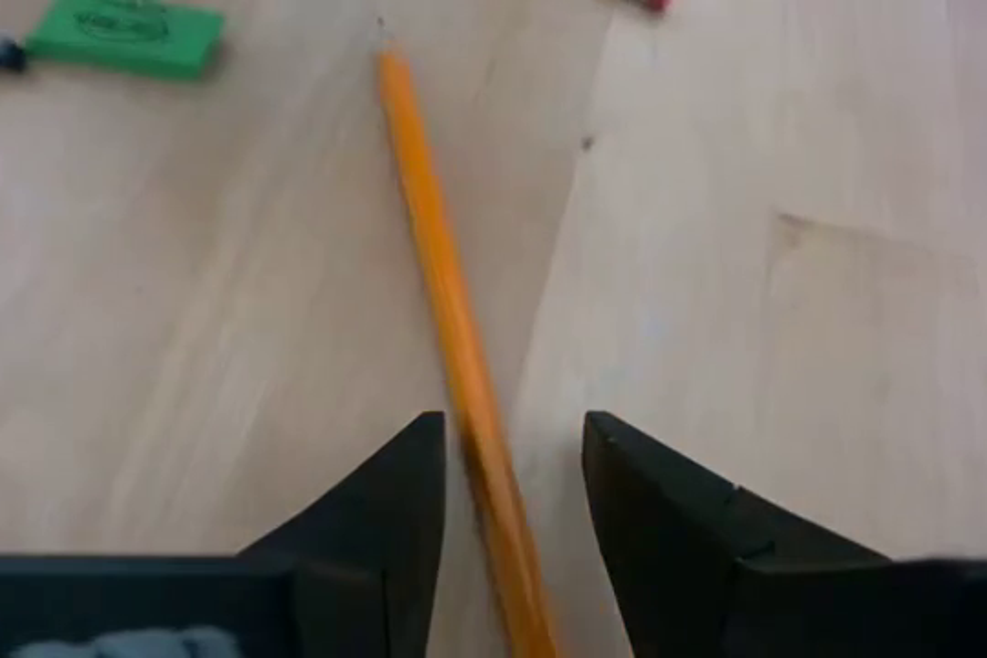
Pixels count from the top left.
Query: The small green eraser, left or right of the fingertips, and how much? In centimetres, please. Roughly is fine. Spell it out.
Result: Ten centimetres to the left
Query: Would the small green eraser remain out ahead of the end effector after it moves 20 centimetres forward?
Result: Nope
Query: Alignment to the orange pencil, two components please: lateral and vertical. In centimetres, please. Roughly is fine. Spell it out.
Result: One centimetre to the left and zero centimetres up
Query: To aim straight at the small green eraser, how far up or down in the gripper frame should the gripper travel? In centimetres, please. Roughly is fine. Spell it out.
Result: Seven centimetres up
